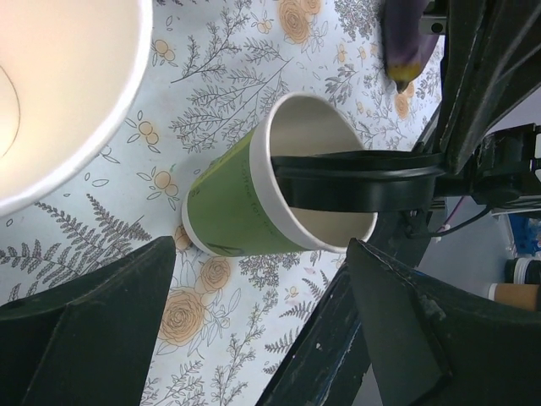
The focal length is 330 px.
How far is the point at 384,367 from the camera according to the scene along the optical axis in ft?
0.344

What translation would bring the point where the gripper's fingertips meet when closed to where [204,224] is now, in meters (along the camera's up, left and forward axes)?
(0.006, 0.035, 0.058)

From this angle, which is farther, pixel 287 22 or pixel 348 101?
pixel 348 101

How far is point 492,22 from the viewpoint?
122mm

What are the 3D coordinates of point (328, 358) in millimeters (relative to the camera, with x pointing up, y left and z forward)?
(-162, -69, 351)

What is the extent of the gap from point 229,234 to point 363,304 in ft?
0.297

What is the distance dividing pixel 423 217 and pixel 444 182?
2.29 inches

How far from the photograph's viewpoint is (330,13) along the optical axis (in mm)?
362

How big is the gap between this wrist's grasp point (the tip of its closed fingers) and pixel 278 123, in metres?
0.074

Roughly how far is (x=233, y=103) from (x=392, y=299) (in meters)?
0.218

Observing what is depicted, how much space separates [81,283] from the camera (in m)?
0.089

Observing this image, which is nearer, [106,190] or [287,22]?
[106,190]

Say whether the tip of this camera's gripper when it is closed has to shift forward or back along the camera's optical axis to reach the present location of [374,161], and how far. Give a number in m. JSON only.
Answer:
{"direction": "back", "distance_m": 0.020}

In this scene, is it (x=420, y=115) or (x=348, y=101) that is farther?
(x=420, y=115)

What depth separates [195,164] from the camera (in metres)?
0.250

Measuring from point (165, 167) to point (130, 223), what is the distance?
4.6 centimetres

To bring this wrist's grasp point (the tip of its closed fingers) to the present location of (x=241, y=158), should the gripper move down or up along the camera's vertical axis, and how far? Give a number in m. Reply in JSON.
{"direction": "up", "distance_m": 0.042}

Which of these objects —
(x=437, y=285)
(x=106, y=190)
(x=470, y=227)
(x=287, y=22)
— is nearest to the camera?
(x=437, y=285)

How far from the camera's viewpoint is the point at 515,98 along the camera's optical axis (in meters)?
0.149

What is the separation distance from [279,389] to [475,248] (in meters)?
0.550

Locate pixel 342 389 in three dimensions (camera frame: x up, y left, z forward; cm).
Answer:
(-20.2, -8.7, 36.2)

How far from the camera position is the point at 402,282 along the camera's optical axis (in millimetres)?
92

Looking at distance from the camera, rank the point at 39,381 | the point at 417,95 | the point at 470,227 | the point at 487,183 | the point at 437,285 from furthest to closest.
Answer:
the point at 470,227 → the point at 417,95 → the point at 487,183 → the point at 437,285 → the point at 39,381

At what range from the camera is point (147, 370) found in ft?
0.385

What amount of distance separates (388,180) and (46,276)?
18.8cm

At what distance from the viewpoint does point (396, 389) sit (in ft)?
0.312

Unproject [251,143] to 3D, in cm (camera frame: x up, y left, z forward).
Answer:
(3.1, 0.6, 16.3)
